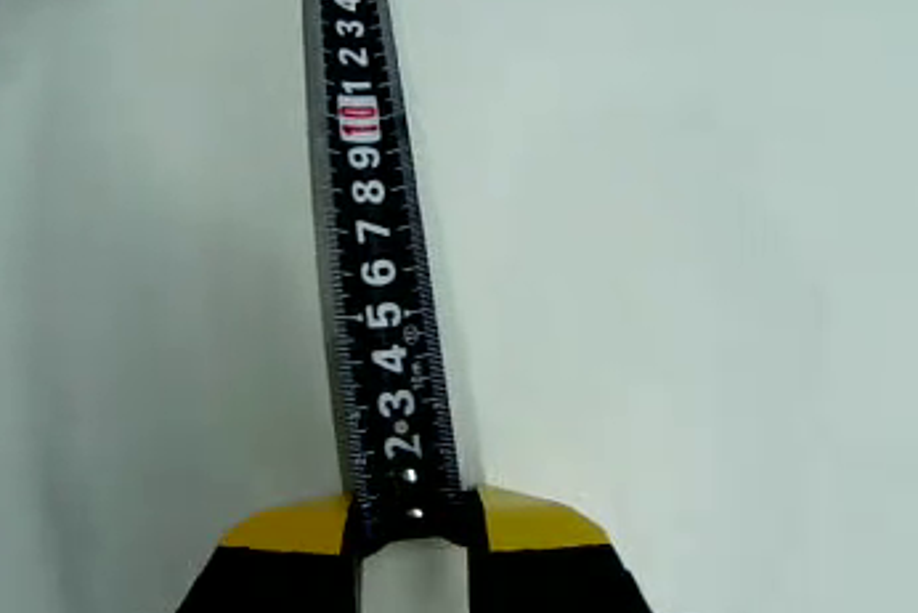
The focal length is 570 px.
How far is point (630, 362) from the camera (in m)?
0.129
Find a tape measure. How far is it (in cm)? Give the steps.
Location: (372, 266)
Edges: (314, 199), (414, 186)
Size in pixels = √((414 - 314)² + (199 - 186)²) = 101 px
True size ≈ 2.4 cm
Depth = focal length · true size / size in pixels = 570 · 2.4 / 101 = 13.5 cm
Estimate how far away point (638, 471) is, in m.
0.122
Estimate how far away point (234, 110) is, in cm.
15.4
